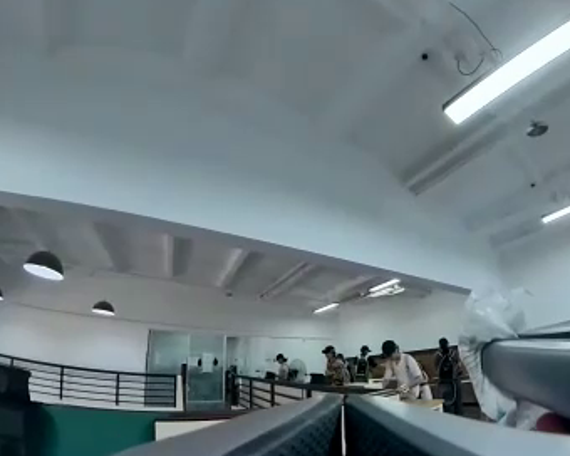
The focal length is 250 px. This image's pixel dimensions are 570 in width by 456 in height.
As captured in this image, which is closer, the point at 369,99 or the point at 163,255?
the point at 369,99

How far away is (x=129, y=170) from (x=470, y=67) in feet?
9.602

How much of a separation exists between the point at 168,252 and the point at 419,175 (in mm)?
4813

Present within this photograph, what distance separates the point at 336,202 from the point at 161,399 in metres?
6.384

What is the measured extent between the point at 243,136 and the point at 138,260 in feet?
15.290

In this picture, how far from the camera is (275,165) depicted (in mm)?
2256

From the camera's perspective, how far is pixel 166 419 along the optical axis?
1.065 m

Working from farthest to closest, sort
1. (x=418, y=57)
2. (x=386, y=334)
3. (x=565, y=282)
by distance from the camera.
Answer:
(x=386, y=334) → (x=565, y=282) → (x=418, y=57)

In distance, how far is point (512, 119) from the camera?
1.981 metres

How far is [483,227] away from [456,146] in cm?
193.6

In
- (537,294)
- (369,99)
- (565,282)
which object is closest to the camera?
(369,99)

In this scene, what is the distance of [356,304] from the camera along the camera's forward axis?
20.576 ft

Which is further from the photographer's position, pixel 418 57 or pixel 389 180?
pixel 389 180

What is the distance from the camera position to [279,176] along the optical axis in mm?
2213

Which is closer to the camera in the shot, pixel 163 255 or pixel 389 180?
pixel 389 180

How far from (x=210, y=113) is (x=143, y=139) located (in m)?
0.640

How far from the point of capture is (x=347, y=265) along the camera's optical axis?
7.148ft

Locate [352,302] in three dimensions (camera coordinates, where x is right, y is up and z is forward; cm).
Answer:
(170.6, -189.2, 606.8)

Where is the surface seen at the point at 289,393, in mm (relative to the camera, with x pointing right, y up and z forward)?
(-20, -2569, 3457)

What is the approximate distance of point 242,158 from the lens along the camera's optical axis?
2.131m

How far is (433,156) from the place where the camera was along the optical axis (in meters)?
2.815

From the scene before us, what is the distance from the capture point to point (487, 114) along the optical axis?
210.3 centimetres

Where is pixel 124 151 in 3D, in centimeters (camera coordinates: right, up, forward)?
(-114.3, 56.5, 173.1)
